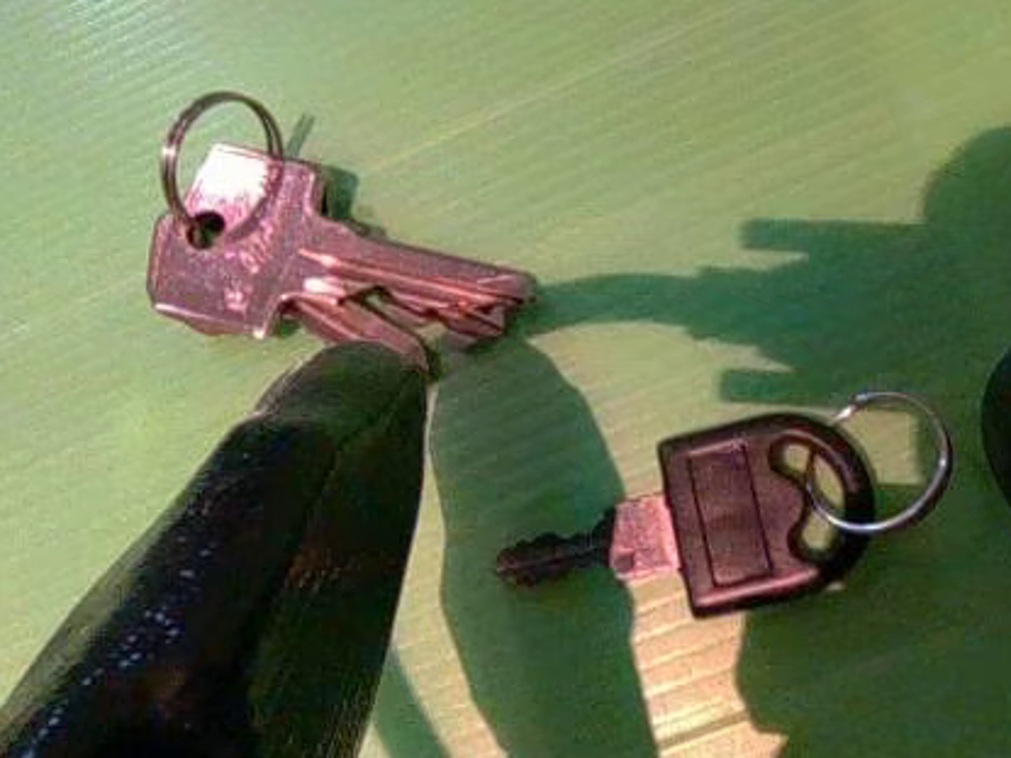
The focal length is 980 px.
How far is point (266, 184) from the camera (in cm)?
12.4
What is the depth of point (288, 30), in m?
0.138
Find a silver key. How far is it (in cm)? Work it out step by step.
Location: (259, 259)
Opposite edges: (156, 229), (531, 291)
Apparent size = √((531 - 156)² + (291 - 229)²) = 380 px
Real size ≈ 4.9 cm
Depth = focal length · real size / apparent size = 980 · 4.9 / 380 = 12.6 cm
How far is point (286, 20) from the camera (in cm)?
13.8
